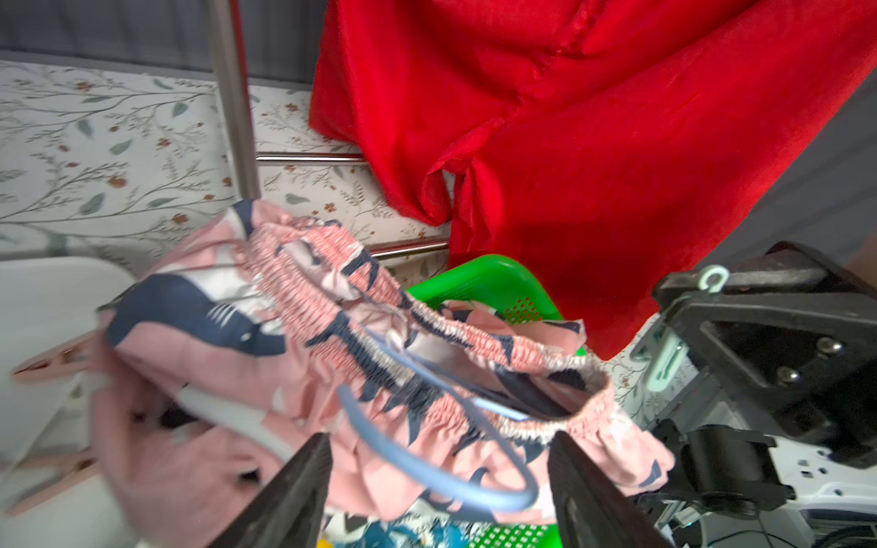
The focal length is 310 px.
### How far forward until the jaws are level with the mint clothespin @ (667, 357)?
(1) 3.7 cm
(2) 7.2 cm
(2)

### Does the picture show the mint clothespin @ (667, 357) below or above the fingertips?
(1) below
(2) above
(2)

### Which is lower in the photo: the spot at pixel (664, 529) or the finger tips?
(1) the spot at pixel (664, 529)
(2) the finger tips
(1)

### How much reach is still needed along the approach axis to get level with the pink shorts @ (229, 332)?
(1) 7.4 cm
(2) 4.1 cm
(1)

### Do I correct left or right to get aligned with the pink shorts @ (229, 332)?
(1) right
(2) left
(2)

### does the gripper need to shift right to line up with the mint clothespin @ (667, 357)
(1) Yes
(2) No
(1)

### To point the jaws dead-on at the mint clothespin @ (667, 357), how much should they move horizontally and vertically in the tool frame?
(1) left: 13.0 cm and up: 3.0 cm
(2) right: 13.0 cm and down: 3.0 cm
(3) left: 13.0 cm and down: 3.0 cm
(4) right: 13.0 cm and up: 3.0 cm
(2)

